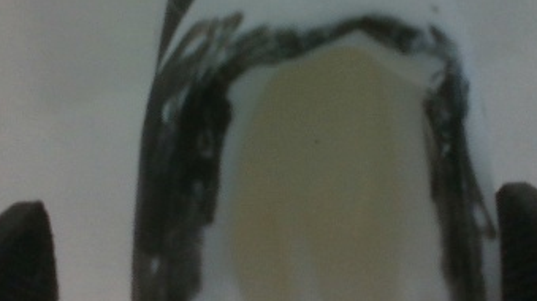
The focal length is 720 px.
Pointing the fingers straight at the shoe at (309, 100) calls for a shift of 0cm to the right and 3cm up.
